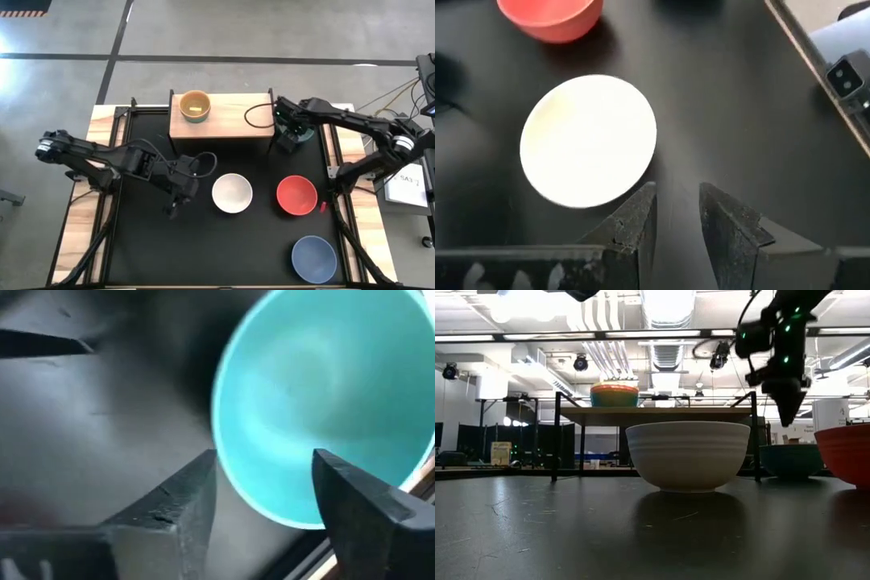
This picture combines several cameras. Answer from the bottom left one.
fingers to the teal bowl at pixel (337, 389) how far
roughly 14.4 centimeters

